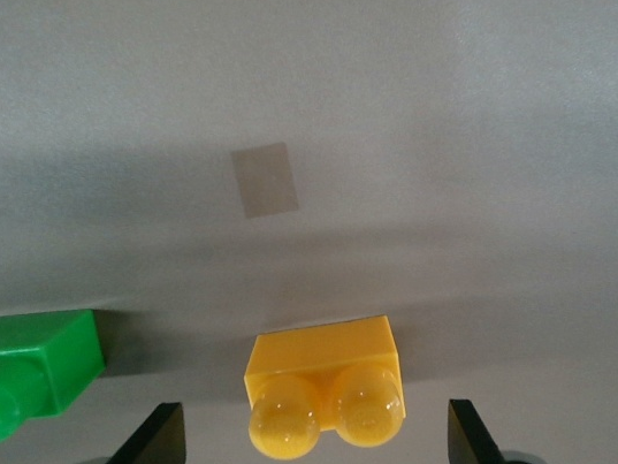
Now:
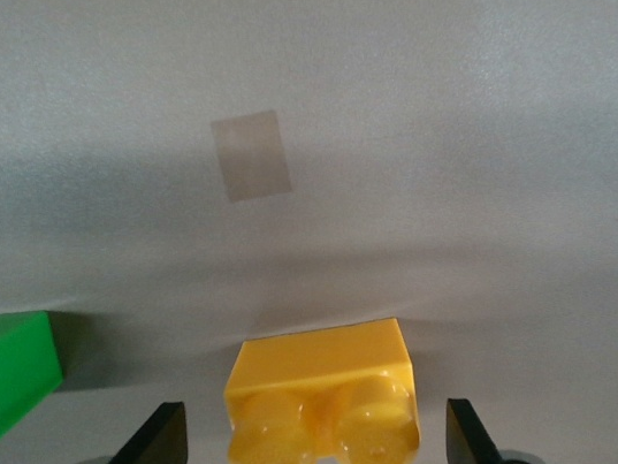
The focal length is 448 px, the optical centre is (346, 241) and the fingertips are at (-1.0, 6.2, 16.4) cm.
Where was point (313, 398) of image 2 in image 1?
[317, 381]
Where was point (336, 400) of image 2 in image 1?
[336, 382]
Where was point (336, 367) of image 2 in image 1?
[336, 356]
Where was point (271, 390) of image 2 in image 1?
[282, 375]
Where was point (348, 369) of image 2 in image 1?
[345, 357]
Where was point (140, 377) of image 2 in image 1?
[171, 364]
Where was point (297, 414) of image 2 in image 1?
[304, 394]
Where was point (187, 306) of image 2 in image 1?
[210, 305]
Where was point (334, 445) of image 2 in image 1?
[334, 418]
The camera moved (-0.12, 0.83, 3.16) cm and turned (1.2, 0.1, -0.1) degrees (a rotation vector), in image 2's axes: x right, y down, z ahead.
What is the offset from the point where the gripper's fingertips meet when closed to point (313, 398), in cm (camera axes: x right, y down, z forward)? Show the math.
Same point in image 1: (317, 381)
Lens distortion: small
Without the rotation = (317, 381) rotated by (-1.2, -0.1, 0.1) degrees = (316, 391)
Parallax in y = 391 - 398 = -7 px, too small to triangulate
Depth by eye ≈ 15.1 cm
Right of the camera = (x - centre x) * depth / focal length = (313 - 346) * 15.1 / 448 = -1.1 cm
Down from the camera = (y - centre y) * depth / focal length = (398 - 241) * 15.1 / 448 = 5.3 cm
From the fingertips = (right, down, depth) - fingertips = (-1.1, 5.3, 15.1) - (-1.0, 6.2, 16.4) = (-0.1, -0.9, -1.3) cm
Would the fingertips close on that exact spot? yes
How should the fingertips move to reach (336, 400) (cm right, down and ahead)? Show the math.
Same point in image 1: (336, 382)
Lens distortion: small
Without the rotation = (336, 382) rotated by (-1.2, -0.1, 0.1) degrees = (335, 392)
Parallax in y = 392 - 400 = -8 px, too small to triangulate
Depth by eye ≈ 14.9 cm
Right of the camera = (x - centre x) * depth / focal length = (336 - 346) * 14.9 / 448 = -0.3 cm
Down from the camera = (y - centre y) * depth / focal length = (400 - 241) * 14.9 / 448 = 5.3 cm
From the fingertips = (right, down, depth) - fingertips = (-0.3, 5.3, 14.9) - (-1.0, 6.2, 16.4) = (0.7, -0.9, -1.5) cm
Would the fingertips close on that exact spot? maybe
